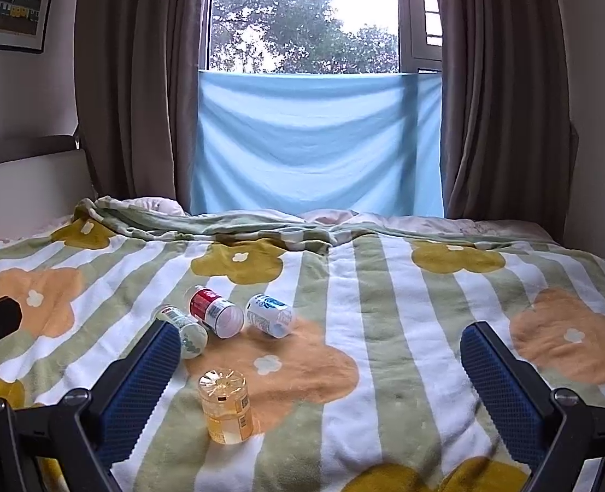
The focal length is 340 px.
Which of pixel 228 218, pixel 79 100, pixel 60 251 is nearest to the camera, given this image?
pixel 60 251

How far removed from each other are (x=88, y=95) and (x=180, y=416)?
4.481 feet

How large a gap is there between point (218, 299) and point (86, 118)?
1170 mm

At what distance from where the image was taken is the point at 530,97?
3.265 ft

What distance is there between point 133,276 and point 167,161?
619mm

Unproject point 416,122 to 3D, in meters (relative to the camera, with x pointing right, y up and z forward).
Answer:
(0.472, 0.510, 1.273)

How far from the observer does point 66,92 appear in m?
1.13

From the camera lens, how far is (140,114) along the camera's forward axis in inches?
43.86

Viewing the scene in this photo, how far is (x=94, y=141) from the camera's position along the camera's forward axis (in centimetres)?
119.1

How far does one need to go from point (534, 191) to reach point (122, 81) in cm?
172.6

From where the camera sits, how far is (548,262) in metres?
0.64

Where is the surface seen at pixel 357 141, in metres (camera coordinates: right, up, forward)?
(0.222, 0.425, 1.318)

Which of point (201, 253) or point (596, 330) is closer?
point (596, 330)

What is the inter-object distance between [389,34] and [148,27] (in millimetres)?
1000

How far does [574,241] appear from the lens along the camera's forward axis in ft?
3.29

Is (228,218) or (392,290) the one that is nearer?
(392,290)

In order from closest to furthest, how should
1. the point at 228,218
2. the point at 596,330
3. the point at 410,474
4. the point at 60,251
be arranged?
the point at 410,474, the point at 596,330, the point at 60,251, the point at 228,218

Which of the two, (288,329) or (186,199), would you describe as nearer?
(288,329)

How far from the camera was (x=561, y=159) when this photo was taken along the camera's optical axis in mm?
1010

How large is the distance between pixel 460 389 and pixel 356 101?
1.17m

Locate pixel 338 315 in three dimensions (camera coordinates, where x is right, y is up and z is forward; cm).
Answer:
(6.8, -13.3, 63.4)

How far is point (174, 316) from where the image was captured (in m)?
0.52

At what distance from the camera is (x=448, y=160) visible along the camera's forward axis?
1.18 meters
